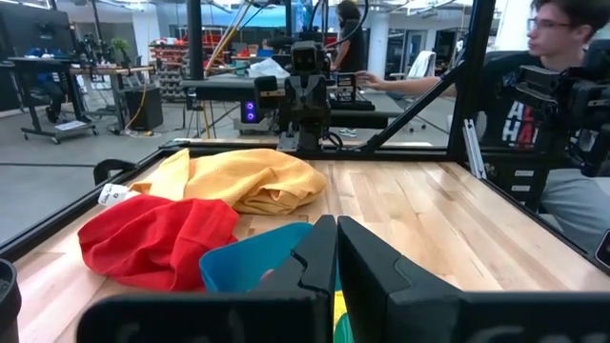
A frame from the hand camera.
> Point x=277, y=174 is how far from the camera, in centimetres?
It's about 65.1 centimetres away.
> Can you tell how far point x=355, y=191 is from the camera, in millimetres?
Its depth is about 745 millimetres.
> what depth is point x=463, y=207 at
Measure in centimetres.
Maybe 68.3 centimetres.
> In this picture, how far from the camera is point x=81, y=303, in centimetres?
Maybe 36.1 centimetres.
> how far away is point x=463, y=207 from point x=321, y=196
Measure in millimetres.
Somewhere around 316 millimetres.
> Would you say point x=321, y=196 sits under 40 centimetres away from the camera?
nope
